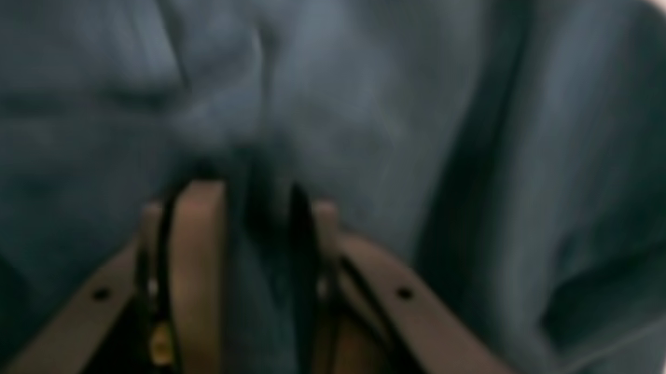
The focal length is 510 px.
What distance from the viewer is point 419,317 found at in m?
0.080

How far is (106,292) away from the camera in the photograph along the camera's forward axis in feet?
0.266

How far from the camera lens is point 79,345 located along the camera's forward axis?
6.7 centimetres

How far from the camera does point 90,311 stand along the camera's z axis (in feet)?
0.245
